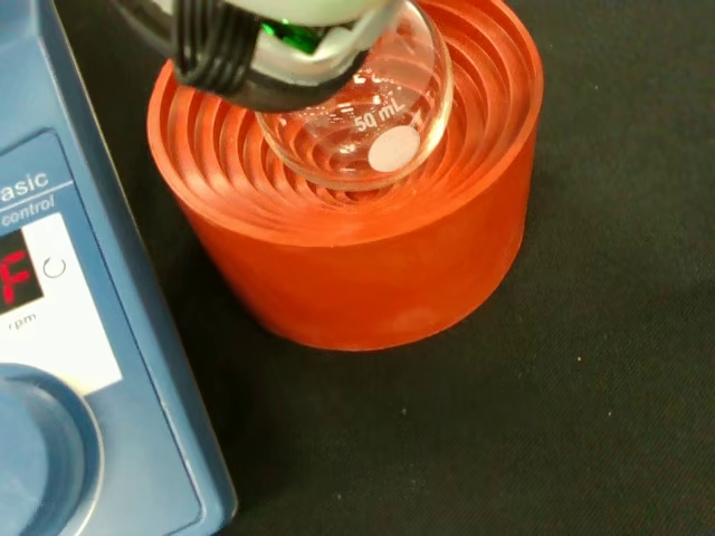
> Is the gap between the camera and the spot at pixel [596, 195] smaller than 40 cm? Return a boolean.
True
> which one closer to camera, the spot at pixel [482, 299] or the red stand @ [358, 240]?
The red stand @ [358, 240]
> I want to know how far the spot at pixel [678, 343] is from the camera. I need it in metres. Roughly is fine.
0.17 m
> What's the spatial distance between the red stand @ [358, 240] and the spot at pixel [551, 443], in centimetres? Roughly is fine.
7 cm
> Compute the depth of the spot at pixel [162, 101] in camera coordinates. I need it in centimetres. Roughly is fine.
16 cm
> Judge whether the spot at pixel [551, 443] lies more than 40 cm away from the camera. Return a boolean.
False
